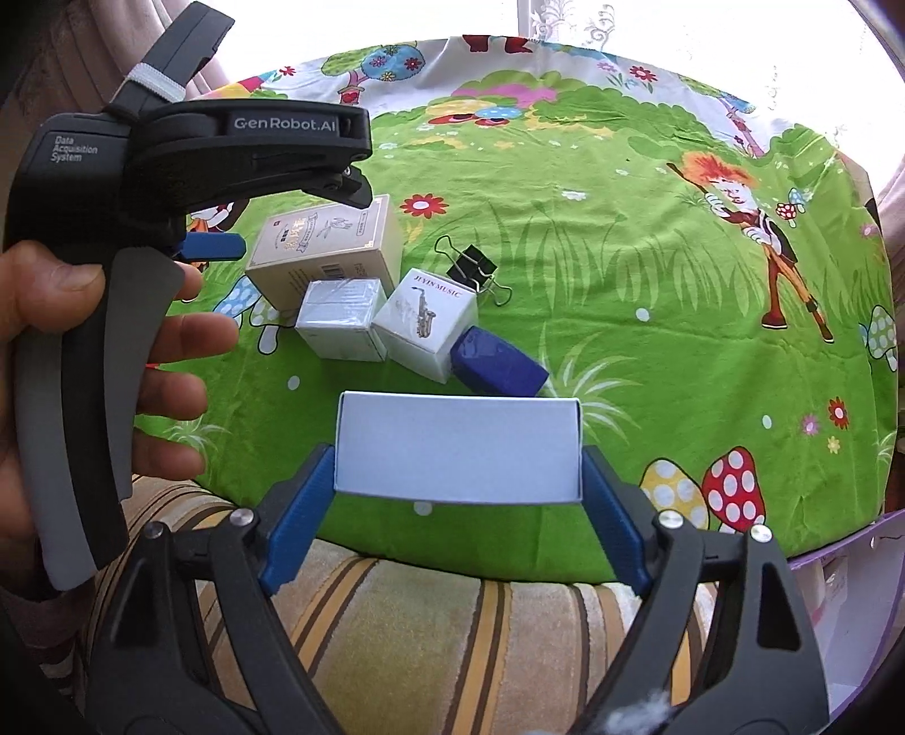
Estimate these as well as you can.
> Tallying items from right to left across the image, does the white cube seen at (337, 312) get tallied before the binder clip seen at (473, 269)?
no
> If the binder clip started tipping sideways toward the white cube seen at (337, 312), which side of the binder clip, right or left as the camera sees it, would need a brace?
left
